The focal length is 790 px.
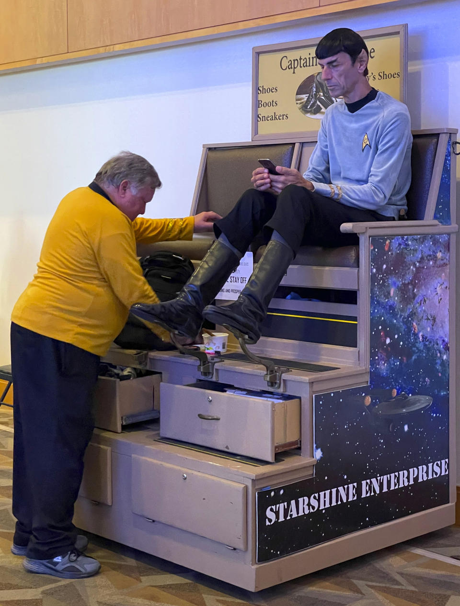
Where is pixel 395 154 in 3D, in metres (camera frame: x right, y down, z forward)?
(0.55, -0.50, 2.65)

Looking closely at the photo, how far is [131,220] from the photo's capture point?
2643mm

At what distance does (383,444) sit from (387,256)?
0.62 metres

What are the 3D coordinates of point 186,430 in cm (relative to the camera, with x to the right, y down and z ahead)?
(-14, 41, 254)

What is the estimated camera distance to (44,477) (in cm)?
246

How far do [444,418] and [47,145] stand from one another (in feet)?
9.18

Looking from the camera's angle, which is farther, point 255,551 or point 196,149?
point 196,149

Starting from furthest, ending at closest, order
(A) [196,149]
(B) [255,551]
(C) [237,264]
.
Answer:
(A) [196,149] → (C) [237,264] → (B) [255,551]

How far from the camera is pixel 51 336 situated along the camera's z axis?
8.03 feet

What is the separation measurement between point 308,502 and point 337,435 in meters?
0.23

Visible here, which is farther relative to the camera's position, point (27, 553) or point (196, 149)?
point (196, 149)

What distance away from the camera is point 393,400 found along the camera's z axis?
2.64 m

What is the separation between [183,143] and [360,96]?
1.29 metres

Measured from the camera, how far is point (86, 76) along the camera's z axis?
13.9ft

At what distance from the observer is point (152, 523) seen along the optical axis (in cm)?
253

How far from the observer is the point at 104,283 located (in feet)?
8.23

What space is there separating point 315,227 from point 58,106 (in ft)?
7.88

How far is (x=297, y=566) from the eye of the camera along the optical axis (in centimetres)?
235

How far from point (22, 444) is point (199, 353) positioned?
2.12 feet

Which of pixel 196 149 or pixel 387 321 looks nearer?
pixel 387 321

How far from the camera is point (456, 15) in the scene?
291cm

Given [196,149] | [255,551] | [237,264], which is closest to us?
[255,551]

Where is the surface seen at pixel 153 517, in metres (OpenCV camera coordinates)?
(-0.24, 0.68, 2.50)
